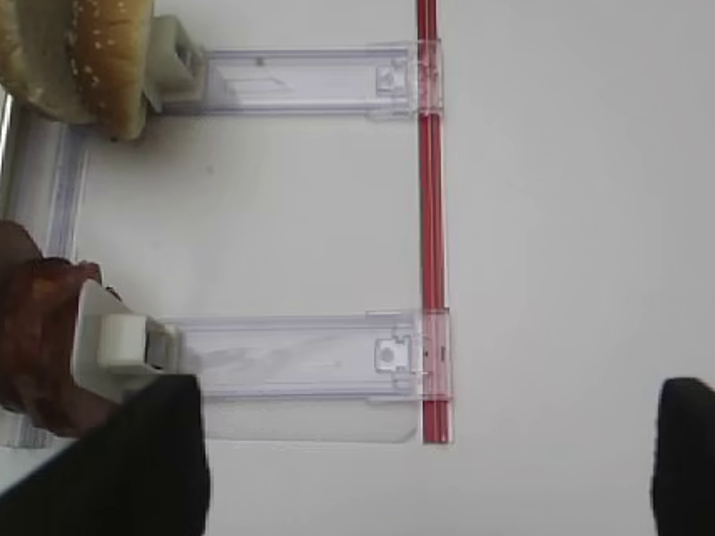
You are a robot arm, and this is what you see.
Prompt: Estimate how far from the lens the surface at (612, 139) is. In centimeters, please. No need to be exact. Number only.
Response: 37

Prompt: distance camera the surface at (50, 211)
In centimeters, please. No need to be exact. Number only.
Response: 38

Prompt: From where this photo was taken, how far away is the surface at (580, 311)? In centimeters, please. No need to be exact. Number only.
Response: 35

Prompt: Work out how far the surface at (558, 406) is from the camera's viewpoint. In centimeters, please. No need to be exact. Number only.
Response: 34

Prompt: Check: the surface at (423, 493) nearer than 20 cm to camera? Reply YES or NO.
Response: NO

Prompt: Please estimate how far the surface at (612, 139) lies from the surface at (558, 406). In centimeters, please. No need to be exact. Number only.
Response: 13

